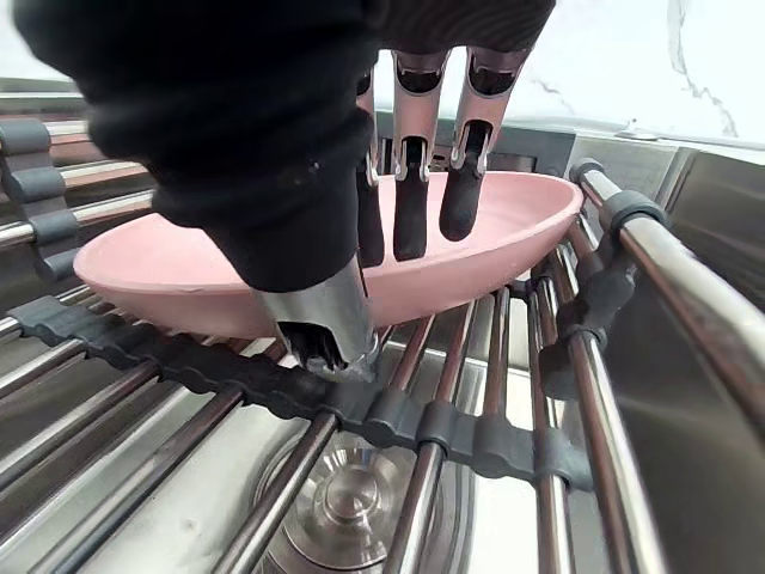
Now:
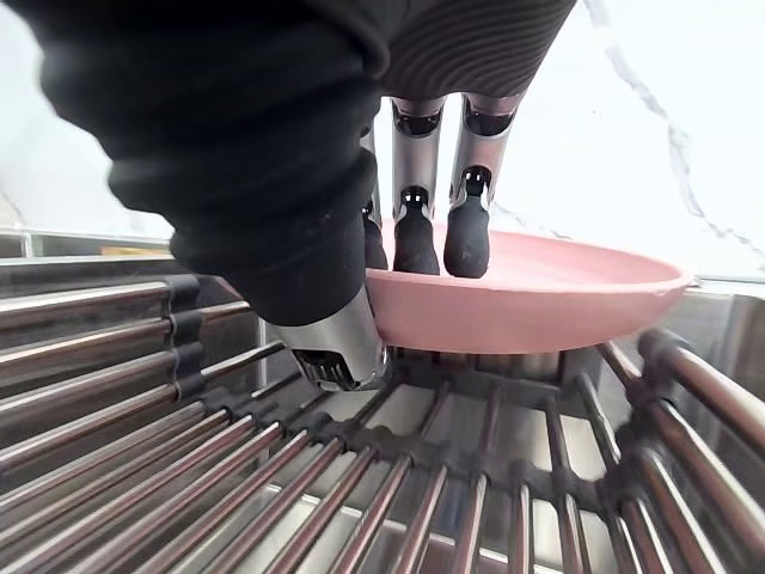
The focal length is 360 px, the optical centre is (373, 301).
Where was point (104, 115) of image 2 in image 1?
on the gripper
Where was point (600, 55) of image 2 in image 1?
out of view
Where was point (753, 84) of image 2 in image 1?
out of view
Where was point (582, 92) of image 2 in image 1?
out of view
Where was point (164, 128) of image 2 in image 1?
on the gripper
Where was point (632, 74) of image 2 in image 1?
out of view
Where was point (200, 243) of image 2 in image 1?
on the gripper
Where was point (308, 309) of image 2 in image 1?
on the gripper
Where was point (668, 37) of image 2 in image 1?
out of view
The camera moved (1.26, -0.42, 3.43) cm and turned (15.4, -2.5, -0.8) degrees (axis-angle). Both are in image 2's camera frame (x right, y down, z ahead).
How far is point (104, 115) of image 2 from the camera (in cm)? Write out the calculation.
In image 1: it moves with the camera, so can't triangulate
Depth by eye ≈ 4.4 cm
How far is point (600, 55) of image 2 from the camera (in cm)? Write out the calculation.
In image 1: out of view, so can't triangulate
Depth by eye ≈ 32.0 cm
